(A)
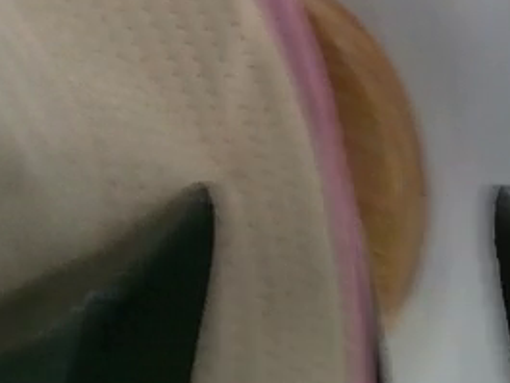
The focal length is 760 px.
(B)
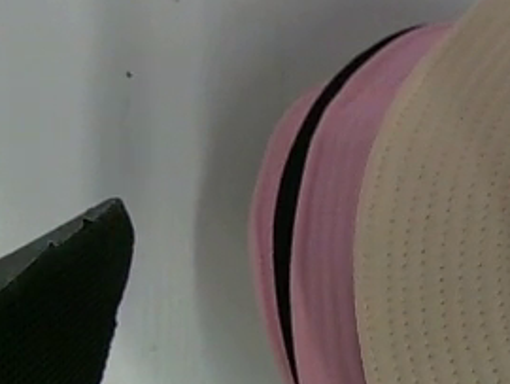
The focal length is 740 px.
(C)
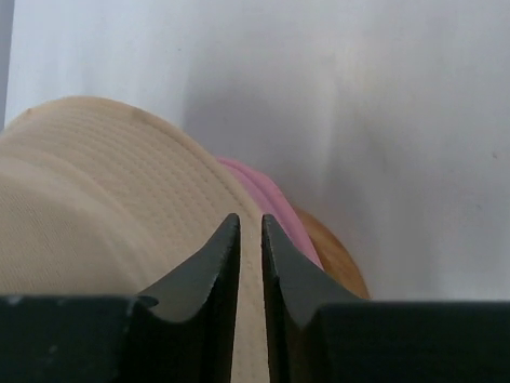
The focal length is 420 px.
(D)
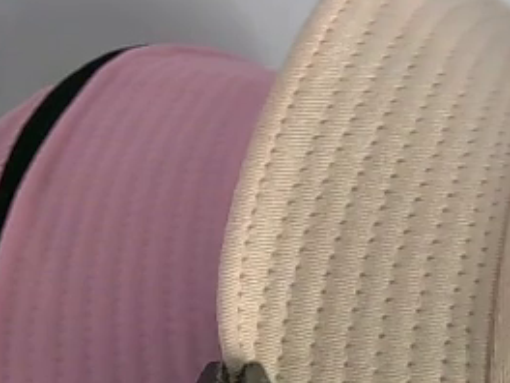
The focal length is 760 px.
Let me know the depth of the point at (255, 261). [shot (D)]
Roughly 0.144 m
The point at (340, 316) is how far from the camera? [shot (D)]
Roughly 0.146 m
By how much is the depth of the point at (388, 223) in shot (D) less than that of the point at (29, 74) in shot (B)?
0.177 m
